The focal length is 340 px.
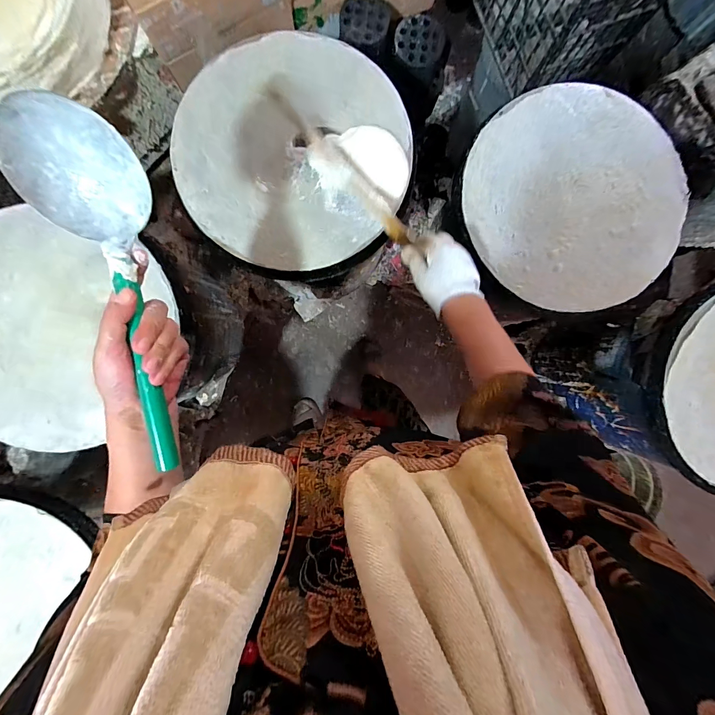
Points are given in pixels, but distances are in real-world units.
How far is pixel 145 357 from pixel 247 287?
633 mm

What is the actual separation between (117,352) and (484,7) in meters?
1.31

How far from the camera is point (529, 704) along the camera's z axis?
12.4 cm

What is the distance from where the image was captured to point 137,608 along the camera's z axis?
0.583ft

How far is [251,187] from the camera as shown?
530 mm

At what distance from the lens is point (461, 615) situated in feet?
0.50

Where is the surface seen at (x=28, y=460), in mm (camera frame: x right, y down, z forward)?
(-796, 249, 822)

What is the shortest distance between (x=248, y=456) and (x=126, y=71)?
700mm

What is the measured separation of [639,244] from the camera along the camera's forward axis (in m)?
0.55

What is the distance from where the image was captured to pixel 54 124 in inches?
10.22

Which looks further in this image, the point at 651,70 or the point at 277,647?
the point at 651,70

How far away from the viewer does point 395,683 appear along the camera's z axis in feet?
0.46

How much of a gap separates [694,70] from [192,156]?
2.894 ft

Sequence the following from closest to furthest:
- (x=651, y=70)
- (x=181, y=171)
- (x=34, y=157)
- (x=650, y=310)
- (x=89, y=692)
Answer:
(x=89, y=692), (x=34, y=157), (x=181, y=171), (x=650, y=310), (x=651, y=70)

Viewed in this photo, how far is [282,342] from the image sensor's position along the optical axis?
1.31 meters

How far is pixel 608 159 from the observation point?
554 mm

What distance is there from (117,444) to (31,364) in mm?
343

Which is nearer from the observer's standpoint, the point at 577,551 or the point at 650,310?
the point at 577,551

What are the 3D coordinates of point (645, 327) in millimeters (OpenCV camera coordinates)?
(544, -57, 641)

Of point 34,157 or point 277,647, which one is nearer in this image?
point 277,647

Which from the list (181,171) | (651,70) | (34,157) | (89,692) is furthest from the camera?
(651,70)

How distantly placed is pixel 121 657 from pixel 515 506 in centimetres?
21.7

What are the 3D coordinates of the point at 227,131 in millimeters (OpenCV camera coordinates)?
(-206, -357, 535)
